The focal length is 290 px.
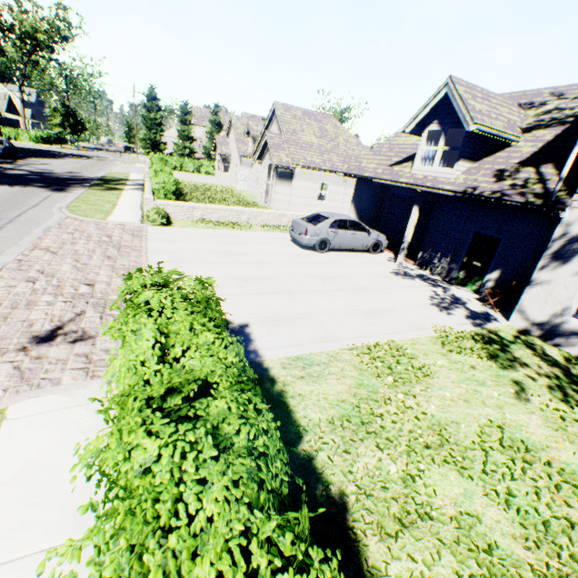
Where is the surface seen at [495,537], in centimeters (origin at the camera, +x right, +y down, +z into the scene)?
(232, 279, 326)

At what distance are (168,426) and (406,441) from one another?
3.76 metres

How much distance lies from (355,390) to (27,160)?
36992 mm

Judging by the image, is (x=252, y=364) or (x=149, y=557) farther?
(x=252, y=364)

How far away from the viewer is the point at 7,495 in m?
2.83

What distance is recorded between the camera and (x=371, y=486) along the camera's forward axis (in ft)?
11.7

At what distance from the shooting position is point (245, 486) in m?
1.60

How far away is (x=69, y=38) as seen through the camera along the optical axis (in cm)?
4797

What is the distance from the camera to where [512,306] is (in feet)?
32.7

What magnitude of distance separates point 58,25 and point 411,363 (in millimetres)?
69253

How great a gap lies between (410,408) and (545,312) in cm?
614

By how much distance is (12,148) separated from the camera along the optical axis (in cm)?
2710

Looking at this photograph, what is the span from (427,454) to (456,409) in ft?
4.59

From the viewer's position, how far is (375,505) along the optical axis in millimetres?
3361

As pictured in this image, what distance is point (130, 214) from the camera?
1384cm

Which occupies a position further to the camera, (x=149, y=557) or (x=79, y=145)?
(x=79, y=145)

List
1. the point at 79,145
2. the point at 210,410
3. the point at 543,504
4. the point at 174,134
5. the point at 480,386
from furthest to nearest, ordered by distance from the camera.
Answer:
the point at 174,134 → the point at 79,145 → the point at 480,386 → the point at 543,504 → the point at 210,410

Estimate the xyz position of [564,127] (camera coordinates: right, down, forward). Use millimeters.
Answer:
(9188, -5374, 9704)

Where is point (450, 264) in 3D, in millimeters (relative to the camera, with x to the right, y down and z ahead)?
(6643, -1030, 11980)

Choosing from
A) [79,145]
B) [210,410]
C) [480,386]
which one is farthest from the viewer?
[79,145]

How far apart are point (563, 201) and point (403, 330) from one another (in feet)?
17.7

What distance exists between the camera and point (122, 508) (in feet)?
4.56

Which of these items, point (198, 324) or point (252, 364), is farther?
point (252, 364)
